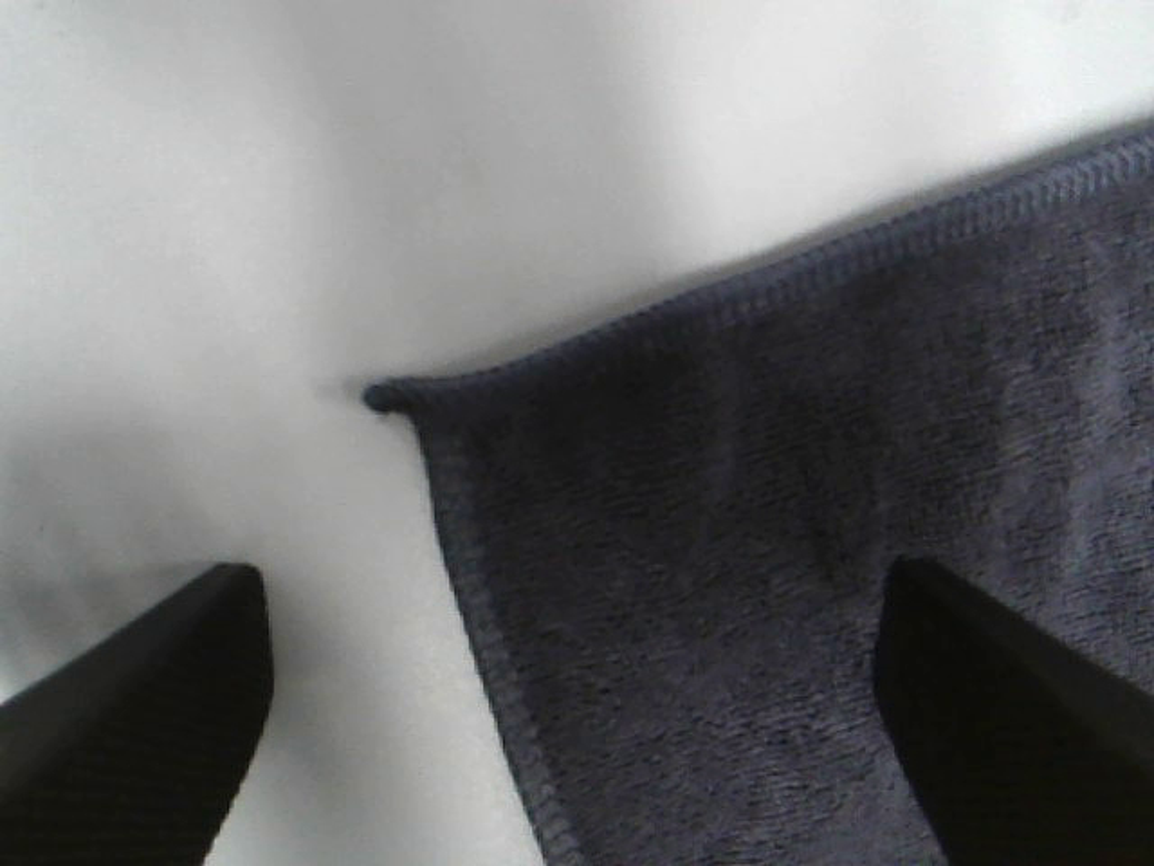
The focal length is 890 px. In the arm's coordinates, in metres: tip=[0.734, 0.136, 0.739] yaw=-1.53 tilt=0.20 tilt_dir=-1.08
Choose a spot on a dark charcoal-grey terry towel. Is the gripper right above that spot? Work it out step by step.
Dark charcoal-grey terry towel: at (678, 497)
Going straight down, the gripper lands at: (561, 596)
Gap right in the image ≈ 0.017 m
Gap up in the image ≈ 0.014 m
Image right, in the arm's axes = (cos(yaw), sin(yaw)) = (cos(-1.53), sin(-1.53)) = (0.041, -0.999)
Image up, in the arm's axes = (-sin(yaw), cos(yaw)) = (0.999, 0.041)
Move = gap right × image right + gap up × image up = 0.017 × (0.041, -0.999) + 0.014 × (0.999, 0.041) = (0.015, -0.016) m
Target = tip + move = (0.734, 0.136) + (0.015, -0.016) = (0.749, 0.120) m
Distance to move = √(0.015² + (-0.016)²) = 0.022 m
Lined up (within 0.02 m)? 0.022 ≥ 0.02, so no
